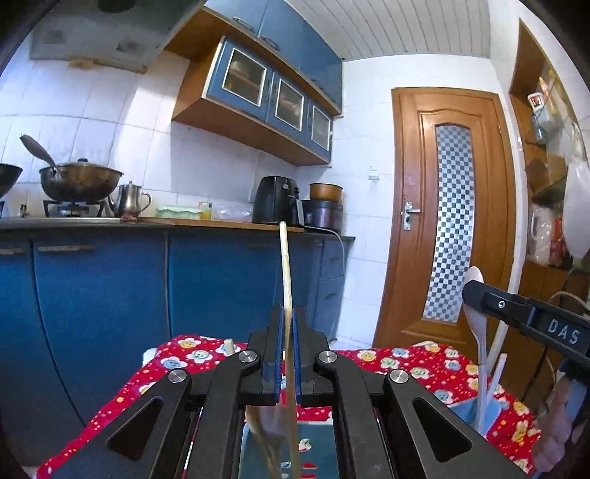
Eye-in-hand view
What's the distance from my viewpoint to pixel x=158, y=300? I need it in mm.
I'd say 534 millimetres.
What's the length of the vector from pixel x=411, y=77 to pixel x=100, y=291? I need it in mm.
I get 2134 millimetres.
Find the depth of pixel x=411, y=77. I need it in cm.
I'd say 117 centimetres.
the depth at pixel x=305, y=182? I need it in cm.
The depth is 175 centimetres.
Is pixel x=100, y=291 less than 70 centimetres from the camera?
Yes
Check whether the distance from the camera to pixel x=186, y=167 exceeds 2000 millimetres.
No
